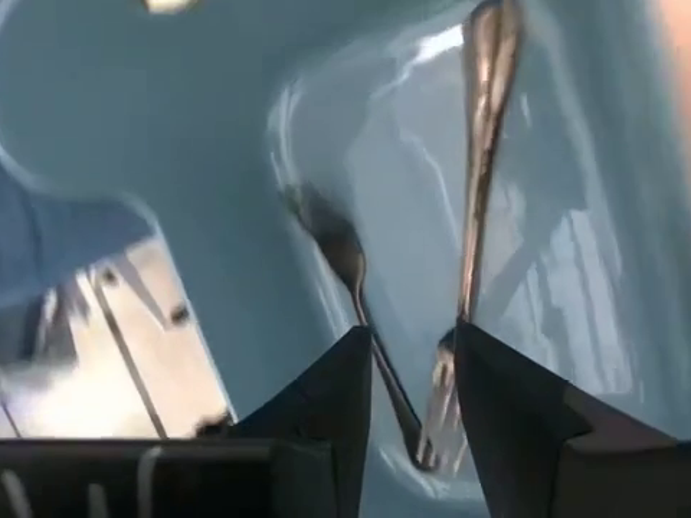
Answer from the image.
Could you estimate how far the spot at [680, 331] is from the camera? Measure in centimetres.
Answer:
About 16.7 cm
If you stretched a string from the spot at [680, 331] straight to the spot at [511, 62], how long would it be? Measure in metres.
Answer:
About 0.119 m
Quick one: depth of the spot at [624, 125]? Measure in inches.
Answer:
About 6.2 in
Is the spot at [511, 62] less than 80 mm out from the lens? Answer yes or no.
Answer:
No
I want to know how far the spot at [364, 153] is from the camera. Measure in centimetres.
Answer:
About 21.5 cm
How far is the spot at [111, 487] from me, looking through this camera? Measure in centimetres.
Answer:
About 3.7 cm
